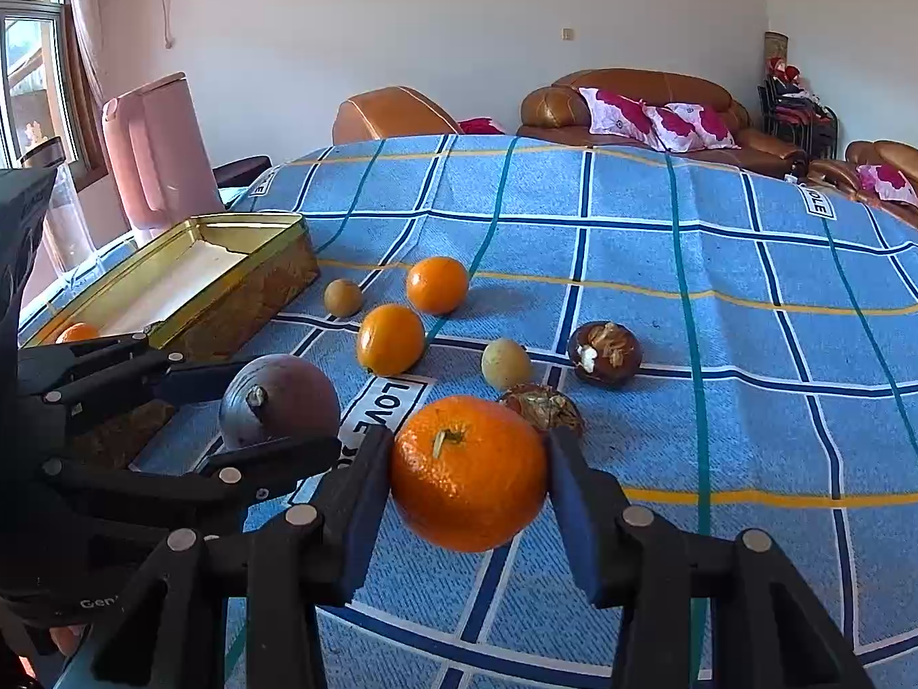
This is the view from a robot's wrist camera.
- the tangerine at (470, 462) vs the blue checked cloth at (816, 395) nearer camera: the tangerine
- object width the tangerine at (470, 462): 0.041 m
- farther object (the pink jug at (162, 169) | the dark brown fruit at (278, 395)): the pink jug
